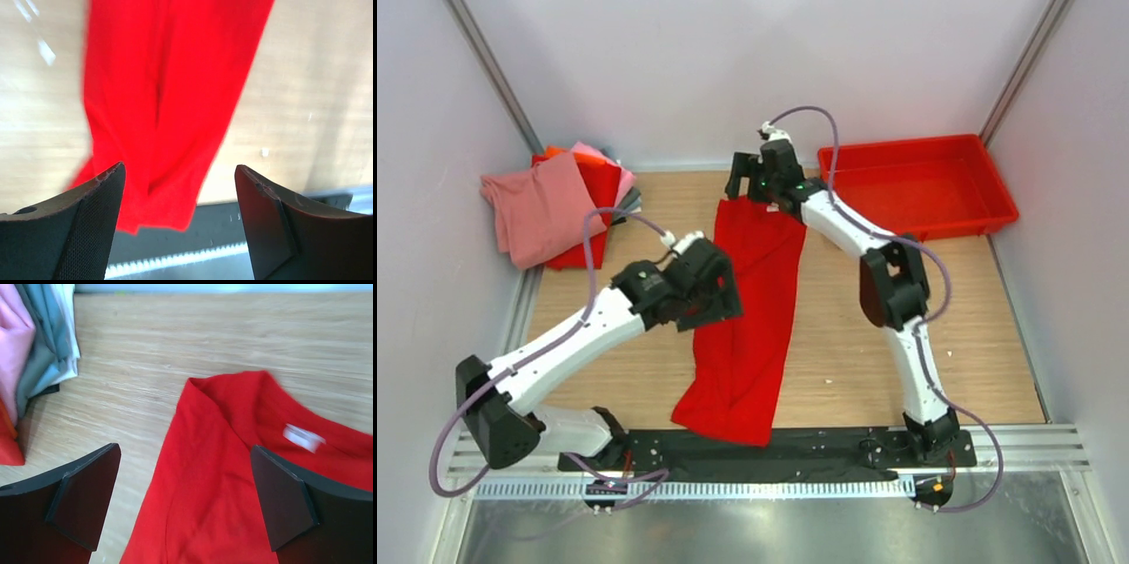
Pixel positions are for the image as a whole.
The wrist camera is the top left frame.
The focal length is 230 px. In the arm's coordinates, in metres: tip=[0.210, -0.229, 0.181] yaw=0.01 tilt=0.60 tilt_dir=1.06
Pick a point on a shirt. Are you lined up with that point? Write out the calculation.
Shirt: pixel (169, 99)
Where the gripper would land if lowered vertically: (141, 110)
Error right in the image ≈ 0.038 m
Error up in the image ≈ 0.013 m
Image right, in the arm's axes = (cos(yaw), sin(yaw)) = (cos(0.01), sin(0.01)) = (1.000, 0.010)
Image up, in the arm's axes = (-sin(yaw), cos(yaw)) = (-0.010, 1.000)
Move = error right × image right + error up × image up = 0.038 × (1.000, 0.010) + 0.013 × (-0.010, 1.000) = (0.038, 0.013) m
Target = tip + move = (0.210, -0.229) + (0.038, 0.013) = (0.248, -0.216) m
Distance to move = √(0.038² + 0.013²) = 0.040 m
Lined up (within 0.02 m)? 0.040 ≥ 0.02, so no
